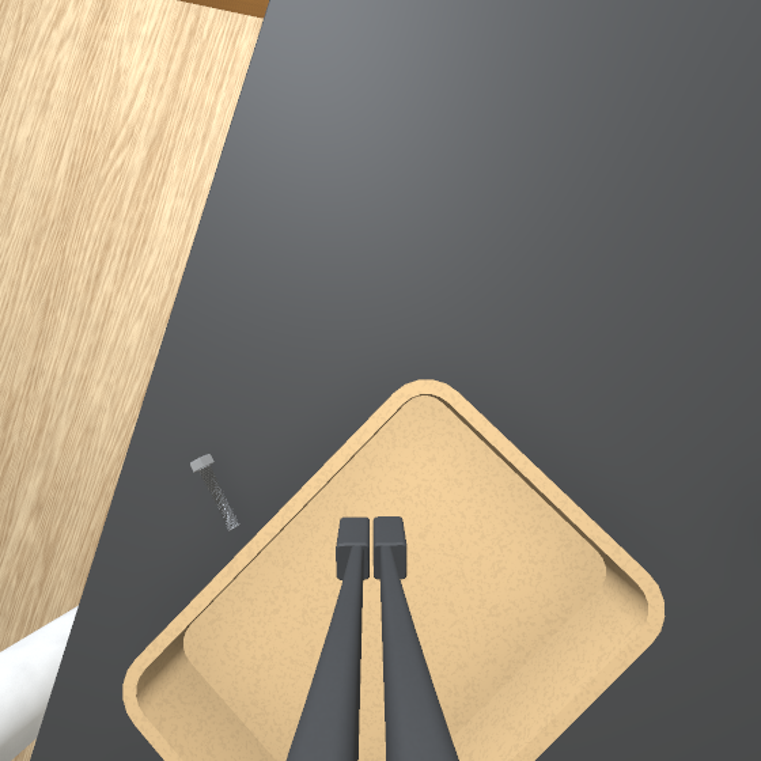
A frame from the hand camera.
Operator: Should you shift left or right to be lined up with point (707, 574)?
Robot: Right.
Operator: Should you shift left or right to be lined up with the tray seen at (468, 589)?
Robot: Right.
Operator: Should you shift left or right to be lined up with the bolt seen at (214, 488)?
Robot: Left.
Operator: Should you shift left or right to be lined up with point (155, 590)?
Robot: Left.
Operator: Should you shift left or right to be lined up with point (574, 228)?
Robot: Right.
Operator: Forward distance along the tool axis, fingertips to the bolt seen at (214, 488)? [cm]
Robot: Approximately 12.0 centimetres.
